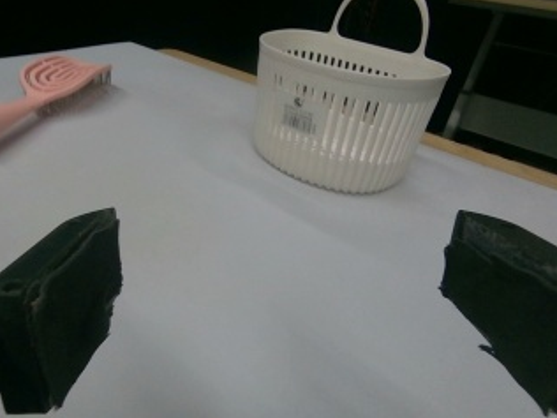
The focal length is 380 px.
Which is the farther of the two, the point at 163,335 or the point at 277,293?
the point at 277,293

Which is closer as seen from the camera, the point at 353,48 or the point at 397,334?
the point at 397,334

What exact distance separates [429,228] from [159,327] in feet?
0.71

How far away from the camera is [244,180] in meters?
0.33

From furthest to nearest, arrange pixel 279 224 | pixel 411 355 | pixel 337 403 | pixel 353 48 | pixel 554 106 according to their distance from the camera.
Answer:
pixel 554 106
pixel 353 48
pixel 279 224
pixel 411 355
pixel 337 403

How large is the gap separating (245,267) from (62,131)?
9.69 inches

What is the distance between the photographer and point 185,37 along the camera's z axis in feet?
5.01

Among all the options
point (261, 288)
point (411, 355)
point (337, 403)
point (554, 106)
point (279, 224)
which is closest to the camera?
point (337, 403)

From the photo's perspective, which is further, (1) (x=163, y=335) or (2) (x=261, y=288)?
(2) (x=261, y=288)

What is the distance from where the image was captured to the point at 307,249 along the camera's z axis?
0.868ft

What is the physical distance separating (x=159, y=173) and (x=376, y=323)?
8.10 inches

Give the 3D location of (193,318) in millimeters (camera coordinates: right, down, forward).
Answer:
(-46, 59, 202)

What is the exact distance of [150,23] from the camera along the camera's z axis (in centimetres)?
138.7

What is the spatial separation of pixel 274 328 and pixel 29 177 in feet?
0.74

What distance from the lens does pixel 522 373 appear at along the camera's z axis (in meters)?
0.07

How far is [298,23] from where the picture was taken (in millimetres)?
1512

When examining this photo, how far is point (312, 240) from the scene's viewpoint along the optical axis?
0.27 m

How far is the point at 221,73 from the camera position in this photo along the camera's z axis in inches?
25.10

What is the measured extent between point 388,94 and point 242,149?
15.1cm

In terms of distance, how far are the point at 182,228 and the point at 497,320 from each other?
0.22 metres

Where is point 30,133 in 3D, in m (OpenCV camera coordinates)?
(-0.235, -0.072, 0.341)

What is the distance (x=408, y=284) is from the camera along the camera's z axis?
0.25 m

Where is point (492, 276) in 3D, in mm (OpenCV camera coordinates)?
(40, 13, 76)
